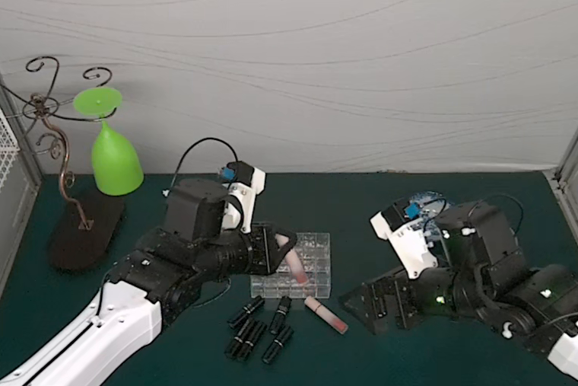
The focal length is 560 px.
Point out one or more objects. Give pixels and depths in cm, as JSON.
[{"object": "copper scroll glass stand", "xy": [84, 237], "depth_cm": 111.4}]
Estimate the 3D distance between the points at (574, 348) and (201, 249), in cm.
39.9
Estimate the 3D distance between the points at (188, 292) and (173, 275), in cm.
3.0
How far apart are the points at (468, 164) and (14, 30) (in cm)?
98.1
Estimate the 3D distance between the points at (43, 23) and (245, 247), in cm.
60.8
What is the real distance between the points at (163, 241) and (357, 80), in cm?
64.3
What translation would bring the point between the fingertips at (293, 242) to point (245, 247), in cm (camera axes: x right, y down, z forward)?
-6.3, 0.3, -9.6
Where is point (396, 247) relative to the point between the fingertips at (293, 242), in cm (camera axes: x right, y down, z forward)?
12.2, 0.2, -12.9
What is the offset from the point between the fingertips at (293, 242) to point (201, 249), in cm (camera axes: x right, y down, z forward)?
-11.1, 0.4, -14.0
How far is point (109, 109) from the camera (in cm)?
86.3
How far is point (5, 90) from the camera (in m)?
1.07
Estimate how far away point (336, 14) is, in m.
0.99
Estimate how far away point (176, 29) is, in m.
1.00
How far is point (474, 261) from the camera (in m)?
0.57
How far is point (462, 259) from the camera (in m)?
0.58
